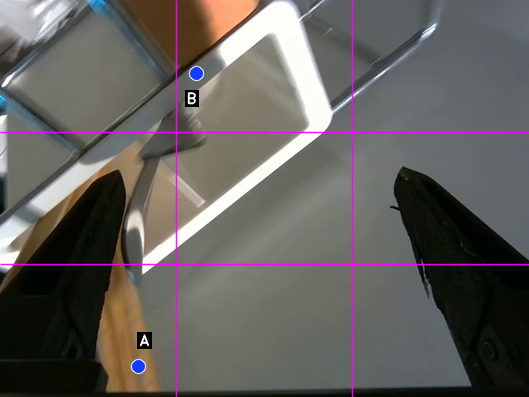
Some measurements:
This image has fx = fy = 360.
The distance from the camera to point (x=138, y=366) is 0.152 m.
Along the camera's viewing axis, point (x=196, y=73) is 0.134 m out.
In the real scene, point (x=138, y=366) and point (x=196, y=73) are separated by 0.127 m, point to point.
